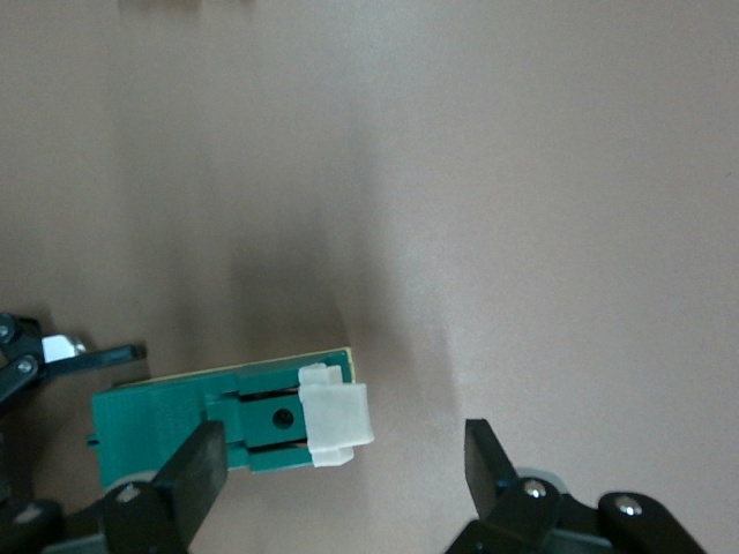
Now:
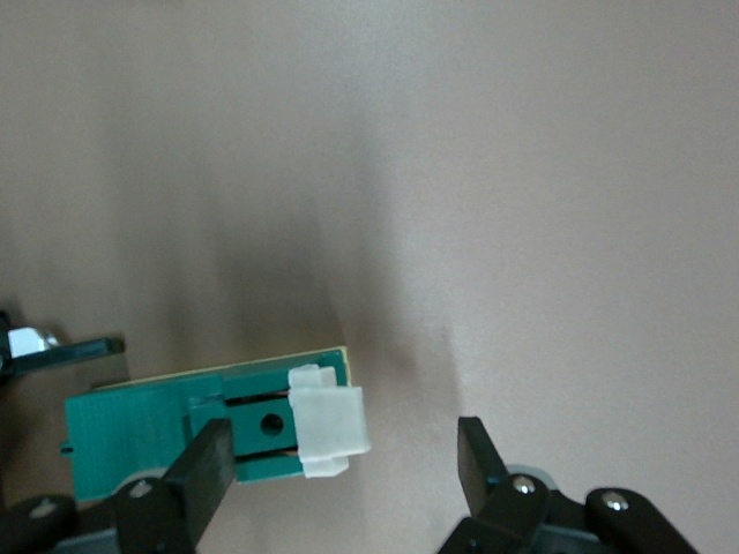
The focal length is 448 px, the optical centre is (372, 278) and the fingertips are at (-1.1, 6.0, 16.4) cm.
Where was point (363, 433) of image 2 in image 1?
[367, 425]
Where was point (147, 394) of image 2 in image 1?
[166, 391]
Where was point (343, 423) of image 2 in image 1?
[349, 417]
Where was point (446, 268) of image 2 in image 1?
[444, 274]
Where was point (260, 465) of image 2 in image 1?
[271, 456]
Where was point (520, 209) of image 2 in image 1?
[514, 218]
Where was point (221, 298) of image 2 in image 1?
[232, 301]
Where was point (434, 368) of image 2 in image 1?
[433, 368]
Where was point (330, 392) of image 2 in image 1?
[337, 389]
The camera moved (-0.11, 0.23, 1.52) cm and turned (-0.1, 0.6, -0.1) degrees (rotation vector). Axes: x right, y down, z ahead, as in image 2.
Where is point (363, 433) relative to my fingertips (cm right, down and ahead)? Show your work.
In image 1: (367, 425)
Lens distortion: small
Corrected for the turn = (367, 425) rotated by (0.1, -0.6, 0.1) degrees = (362, 424)
Shift in y = 424 - 433 = -9 px, too small to triangulate
Depth by eye ≈ 15.8 cm
Right of the camera = (x - centre x) × depth / focal length = (363 - 372) × 15.8 / 448 = -0.3 cm
Down from the camera = (y - centre y) × depth / focal length = (433 - 278) × 15.8 / 448 = 5.5 cm
Offset = (right, down, depth) - fingertips = (-0.3, 5.5, 15.8) - (-1.1, 6.0, 16.4) = (0.8, -0.5, -0.6) cm
Between the fingers? yes
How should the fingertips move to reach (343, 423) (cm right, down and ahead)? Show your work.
In image 1: (349, 417)
Lens distortion: small
Corrected for the turn = (349, 417) rotated by (0.1, -0.6, 0.1) degrees = (344, 416)
Shift in y = 416 - 423 = -7 px, too small to triangulate
Depth by eye ≈ 15.8 cm
Right of the camera = (x - centre x) × depth / focal length = (343 - 372) × 15.8 / 448 = -1.0 cm
Down from the camera = (y - centre y) × depth / focal length = (423 - 278) × 15.8 / 448 = 5.1 cm
Offset = (right, down, depth) - fingertips = (-1.0, 5.1, 15.8) - (-1.1, 6.0, 16.4) = (0.1, -0.9, -0.6) cm
Between the fingers? yes
